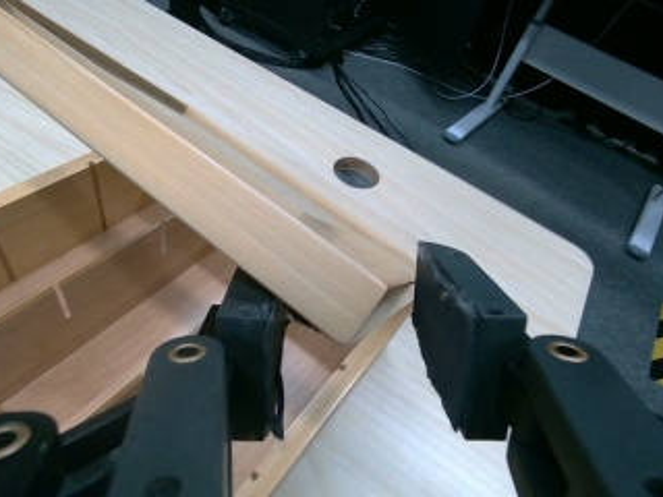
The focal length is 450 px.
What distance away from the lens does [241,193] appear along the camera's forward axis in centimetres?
8.7

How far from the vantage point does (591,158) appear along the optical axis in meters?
1.890

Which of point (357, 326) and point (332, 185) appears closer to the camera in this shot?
point (357, 326)

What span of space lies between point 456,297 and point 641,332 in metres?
1.515

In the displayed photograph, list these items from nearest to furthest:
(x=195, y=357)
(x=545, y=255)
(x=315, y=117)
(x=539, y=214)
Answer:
(x=195, y=357), (x=545, y=255), (x=315, y=117), (x=539, y=214)

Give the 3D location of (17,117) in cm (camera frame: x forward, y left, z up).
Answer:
(39.6, 28.8, 12.1)

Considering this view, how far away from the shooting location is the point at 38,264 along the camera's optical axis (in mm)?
295

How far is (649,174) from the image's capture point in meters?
1.914

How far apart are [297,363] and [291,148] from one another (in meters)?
0.245

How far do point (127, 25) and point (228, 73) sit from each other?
150 mm

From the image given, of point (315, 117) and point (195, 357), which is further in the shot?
point (315, 117)

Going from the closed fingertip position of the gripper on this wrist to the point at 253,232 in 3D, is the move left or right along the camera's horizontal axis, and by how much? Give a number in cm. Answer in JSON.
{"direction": "left", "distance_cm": 1.9}

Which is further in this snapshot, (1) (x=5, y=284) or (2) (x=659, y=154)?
(2) (x=659, y=154)

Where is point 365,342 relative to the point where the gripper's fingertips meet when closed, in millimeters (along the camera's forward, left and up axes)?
(138, -15, -44)

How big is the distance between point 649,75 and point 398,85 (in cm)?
86.0

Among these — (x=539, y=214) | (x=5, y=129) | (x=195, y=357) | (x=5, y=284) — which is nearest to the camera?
(x=195, y=357)

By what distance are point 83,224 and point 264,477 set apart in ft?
0.723

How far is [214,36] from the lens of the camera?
173.6 cm

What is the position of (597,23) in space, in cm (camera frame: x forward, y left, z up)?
(156.2, -90.3, 76.5)

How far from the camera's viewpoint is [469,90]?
198.8 centimetres

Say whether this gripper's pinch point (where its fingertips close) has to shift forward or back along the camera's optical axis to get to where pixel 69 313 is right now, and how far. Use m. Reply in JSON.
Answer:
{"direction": "forward", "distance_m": 0.134}

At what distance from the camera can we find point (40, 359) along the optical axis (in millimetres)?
247

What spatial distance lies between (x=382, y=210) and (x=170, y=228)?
22.1 centimetres

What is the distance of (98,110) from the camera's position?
0.097 m

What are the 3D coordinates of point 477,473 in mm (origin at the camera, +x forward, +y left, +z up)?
(296, -95, -147)

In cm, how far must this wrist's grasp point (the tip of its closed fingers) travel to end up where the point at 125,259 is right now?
19.5

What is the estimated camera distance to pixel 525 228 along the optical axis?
47.4cm
